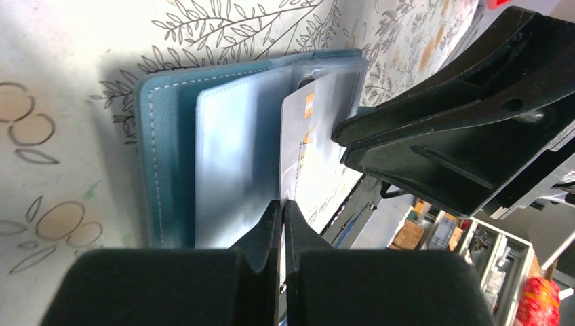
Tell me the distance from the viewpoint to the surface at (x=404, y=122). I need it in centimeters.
Around 17.2 centimeters.
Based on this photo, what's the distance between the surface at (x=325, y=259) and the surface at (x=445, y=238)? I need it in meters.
Around 4.189 meters, point to point.
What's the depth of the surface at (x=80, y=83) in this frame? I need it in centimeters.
About 7.6 centimeters from the camera.
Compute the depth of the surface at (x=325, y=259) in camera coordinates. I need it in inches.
Approximately 1.3 inches.
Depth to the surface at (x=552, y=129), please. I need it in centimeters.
About 13.3 centimeters from the camera.
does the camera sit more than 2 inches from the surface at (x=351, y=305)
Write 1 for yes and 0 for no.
0
